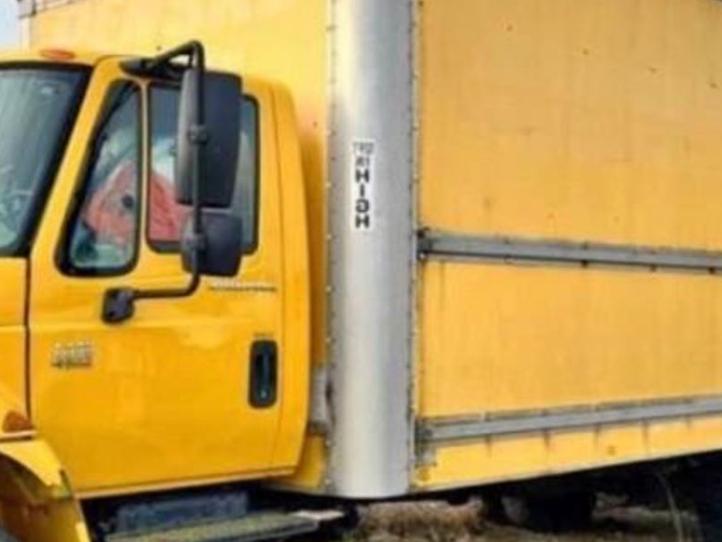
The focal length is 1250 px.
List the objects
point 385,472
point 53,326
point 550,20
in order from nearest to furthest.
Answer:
point 53,326 < point 385,472 < point 550,20

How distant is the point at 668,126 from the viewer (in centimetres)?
684

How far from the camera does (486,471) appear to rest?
219 inches

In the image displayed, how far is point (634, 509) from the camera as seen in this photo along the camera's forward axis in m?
10.4

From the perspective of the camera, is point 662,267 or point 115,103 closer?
point 115,103

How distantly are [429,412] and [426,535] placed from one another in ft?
12.8

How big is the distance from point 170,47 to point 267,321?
62.7 inches

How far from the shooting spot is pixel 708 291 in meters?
7.07

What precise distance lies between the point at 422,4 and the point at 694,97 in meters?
2.38

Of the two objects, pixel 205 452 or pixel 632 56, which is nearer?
pixel 205 452

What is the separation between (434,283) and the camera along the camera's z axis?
5298mm

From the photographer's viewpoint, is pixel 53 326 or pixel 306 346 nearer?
pixel 53 326

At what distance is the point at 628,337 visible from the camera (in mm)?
6423

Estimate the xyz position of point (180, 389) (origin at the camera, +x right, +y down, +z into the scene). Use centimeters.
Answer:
(-68, 44, 466)

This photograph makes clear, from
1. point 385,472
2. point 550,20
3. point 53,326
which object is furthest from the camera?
point 550,20

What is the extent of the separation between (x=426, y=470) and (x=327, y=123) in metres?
1.50

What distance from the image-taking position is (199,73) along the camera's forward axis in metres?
4.32

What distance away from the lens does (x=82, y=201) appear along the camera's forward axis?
440cm

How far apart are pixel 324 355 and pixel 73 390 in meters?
1.16

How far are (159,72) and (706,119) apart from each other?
12.0ft

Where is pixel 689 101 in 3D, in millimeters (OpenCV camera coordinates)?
(1805, -930, 6998)

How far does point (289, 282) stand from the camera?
5021 mm

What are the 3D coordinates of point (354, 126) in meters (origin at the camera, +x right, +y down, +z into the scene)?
(-0.03, -0.58, 5.05)
